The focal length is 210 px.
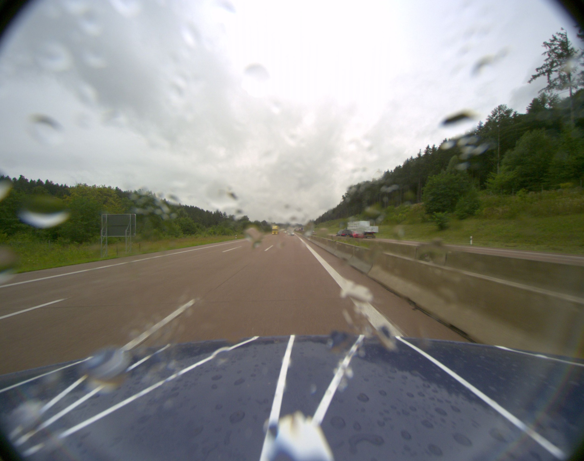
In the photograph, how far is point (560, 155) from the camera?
32.2 m

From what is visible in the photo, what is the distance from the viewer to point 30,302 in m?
5.53

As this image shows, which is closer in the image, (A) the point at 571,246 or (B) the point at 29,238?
(A) the point at 571,246

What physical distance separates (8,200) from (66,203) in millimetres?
9183

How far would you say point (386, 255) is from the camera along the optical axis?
33.2 ft

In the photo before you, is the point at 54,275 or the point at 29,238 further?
the point at 29,238

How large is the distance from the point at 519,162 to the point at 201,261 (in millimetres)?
59806

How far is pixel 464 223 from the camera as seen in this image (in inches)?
1426

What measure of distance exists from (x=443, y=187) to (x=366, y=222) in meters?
18.6

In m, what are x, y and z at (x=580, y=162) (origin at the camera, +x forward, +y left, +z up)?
(28.46, -39.83, 9.75)

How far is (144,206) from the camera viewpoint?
51422 mm

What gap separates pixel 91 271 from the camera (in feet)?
33.6

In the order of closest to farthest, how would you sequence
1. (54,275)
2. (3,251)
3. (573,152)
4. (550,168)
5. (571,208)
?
(54,275), (3,251), (571,208), (573,152), (550,168)

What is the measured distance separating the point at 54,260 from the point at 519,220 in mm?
48416

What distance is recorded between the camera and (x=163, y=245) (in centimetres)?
3094

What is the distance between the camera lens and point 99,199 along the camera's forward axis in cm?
4002

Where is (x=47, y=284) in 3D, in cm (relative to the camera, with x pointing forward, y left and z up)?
(768, 919, -193)

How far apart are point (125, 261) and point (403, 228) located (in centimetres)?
5651

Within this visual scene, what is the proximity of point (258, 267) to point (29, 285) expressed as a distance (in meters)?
8.22

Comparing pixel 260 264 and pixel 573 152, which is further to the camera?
pixel 573 152

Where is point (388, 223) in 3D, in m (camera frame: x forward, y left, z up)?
(67.93, -31.77, 3.13)

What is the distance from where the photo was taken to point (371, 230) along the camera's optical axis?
39.4 metres

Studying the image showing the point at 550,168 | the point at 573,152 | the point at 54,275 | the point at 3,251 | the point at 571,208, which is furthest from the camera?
the point at 550,168
